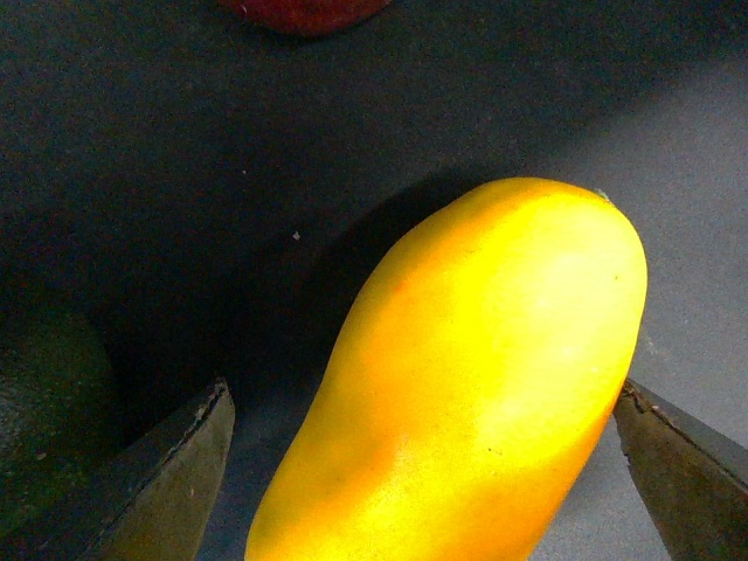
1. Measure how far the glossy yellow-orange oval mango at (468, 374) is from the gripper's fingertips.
approx 1.9 cm
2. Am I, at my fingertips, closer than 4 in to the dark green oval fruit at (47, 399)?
yes
